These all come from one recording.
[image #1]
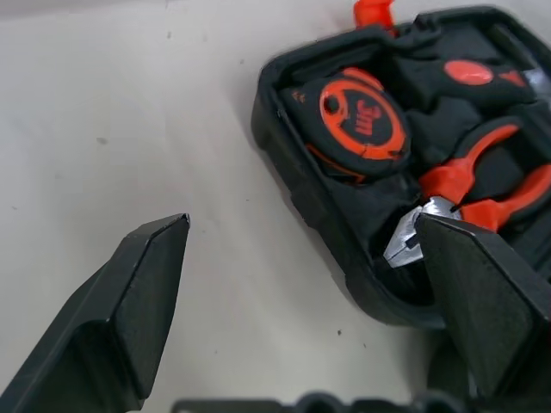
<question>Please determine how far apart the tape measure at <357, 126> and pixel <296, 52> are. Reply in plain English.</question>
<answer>It comes to 1.9 in.</answer>
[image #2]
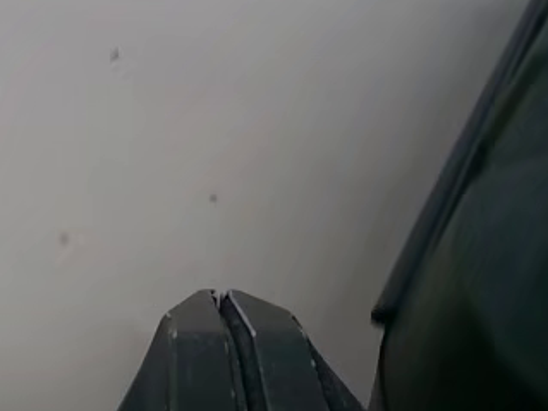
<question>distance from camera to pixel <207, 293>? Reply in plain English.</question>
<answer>3.7 in.</answer>
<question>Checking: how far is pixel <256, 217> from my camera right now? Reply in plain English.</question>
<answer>Estimated at 5.7 in.</answer>
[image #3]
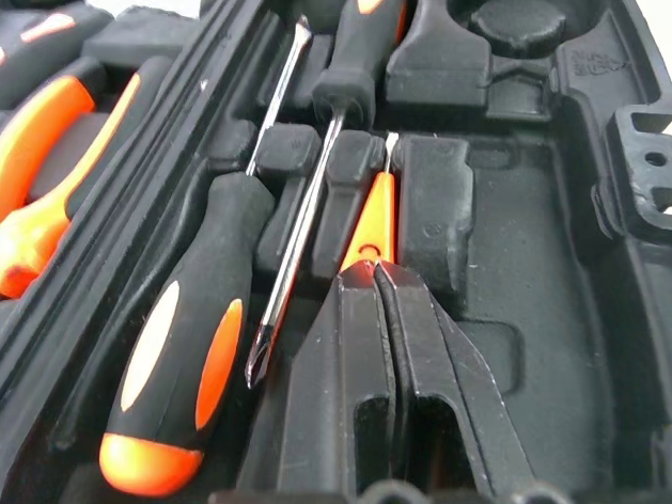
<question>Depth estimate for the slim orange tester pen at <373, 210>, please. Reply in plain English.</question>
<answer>Around 4.6 in.</answer>
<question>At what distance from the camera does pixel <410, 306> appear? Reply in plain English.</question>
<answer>2.8 in from the camera.</answer>
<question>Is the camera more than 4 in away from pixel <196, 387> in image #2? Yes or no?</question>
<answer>No</answer>
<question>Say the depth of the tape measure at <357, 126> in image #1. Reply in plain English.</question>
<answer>About 6.4 in from the camera.</answer>
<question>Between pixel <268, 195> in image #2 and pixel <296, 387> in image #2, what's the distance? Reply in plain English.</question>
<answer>approx 3.3 in</answer>
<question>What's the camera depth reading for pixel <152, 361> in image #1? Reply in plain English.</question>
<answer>It's about 2.9 in away.</answer>
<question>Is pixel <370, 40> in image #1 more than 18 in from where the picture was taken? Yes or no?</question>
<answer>No</answer>
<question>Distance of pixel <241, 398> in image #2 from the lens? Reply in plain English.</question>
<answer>Around 2.7 in.</answer>
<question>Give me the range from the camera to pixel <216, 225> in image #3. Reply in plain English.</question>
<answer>That's 4.6 in.</answer>
